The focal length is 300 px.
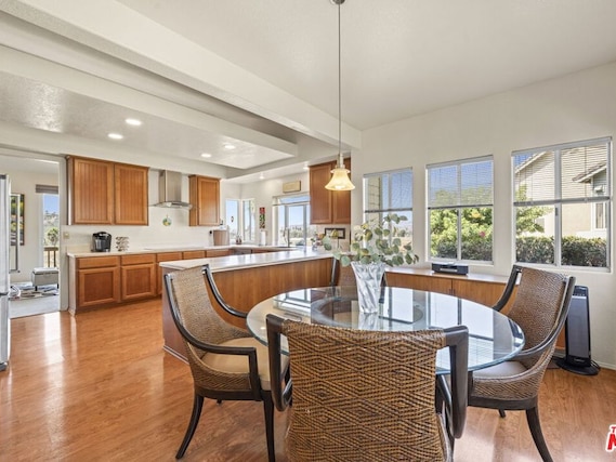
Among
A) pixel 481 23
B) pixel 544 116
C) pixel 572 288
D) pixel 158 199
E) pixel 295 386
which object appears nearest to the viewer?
pixel 295 386

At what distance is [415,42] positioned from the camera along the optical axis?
7.95 ft

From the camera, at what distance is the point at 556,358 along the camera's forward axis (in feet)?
9.21

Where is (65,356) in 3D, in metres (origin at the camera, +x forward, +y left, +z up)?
(2.98, 2.38, -1.23)

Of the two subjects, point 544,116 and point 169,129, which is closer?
point 544,116

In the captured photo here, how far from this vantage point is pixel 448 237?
3859mm

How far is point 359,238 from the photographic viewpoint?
202 centimetres

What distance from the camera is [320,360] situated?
0.86 m

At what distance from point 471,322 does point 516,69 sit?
2633 millimetres

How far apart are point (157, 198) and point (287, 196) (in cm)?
266

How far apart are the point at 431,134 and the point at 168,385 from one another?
4.00m

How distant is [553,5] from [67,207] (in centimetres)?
623

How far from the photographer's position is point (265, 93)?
3109 millimetres

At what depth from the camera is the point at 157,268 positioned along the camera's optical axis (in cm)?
532

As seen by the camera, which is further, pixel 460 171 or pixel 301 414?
pixel 460 171

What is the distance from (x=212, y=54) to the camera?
2.59 meters

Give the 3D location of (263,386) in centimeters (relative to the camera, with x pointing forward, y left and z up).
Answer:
(153, 23, -79)

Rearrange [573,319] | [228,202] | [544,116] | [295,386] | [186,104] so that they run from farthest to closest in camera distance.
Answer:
1. [228,202]
2. [186,104]
3. [544,116]
4. [573,319]
5. [295,386]

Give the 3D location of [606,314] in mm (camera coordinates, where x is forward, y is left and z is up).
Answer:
(2724, -2749, -766)

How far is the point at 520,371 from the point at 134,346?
3430 millimetres

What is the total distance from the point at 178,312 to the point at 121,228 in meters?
4.66

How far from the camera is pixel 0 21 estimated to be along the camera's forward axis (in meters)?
2.12

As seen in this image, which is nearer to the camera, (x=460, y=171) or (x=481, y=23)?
(x=481, y=23)
